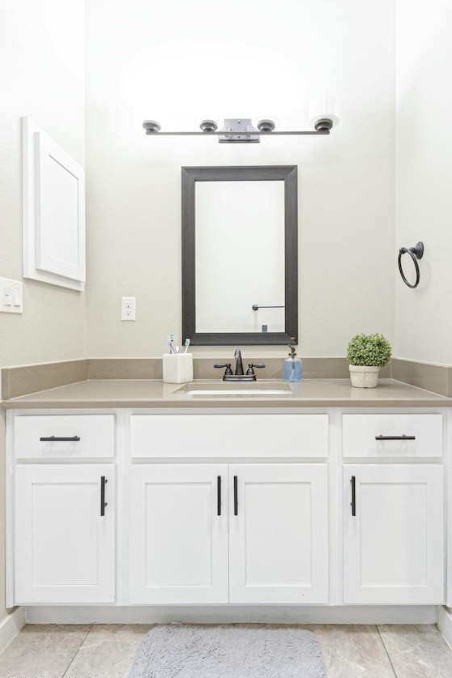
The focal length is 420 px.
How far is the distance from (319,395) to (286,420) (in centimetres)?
16

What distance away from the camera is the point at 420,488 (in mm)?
1402

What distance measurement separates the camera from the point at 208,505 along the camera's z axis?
1.41m

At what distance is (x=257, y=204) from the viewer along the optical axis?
6.36ft

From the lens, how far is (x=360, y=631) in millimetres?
1446

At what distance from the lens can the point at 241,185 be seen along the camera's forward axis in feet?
6.36

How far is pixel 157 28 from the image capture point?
6.37 ft

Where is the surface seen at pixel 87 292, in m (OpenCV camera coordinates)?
(-0.65, -0.22, 2.00)

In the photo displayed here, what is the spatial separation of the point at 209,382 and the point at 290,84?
1.43 m

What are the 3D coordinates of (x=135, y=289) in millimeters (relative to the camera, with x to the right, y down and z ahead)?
(-426, -234, 1990)

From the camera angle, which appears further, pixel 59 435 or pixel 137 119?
pixel 137 119

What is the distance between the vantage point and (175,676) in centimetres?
126

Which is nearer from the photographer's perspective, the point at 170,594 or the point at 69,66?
the point at 170,594

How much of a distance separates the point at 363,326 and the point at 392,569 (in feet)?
3.28

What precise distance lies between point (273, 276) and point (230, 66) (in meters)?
0.99

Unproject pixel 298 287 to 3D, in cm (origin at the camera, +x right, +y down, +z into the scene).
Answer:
(34, -24, 195)

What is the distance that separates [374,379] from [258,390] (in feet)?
1.57

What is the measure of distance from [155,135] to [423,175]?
1.18 meters

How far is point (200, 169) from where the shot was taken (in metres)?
1.94

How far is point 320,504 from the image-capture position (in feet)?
4.63

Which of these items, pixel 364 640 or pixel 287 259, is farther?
pixel 287 259
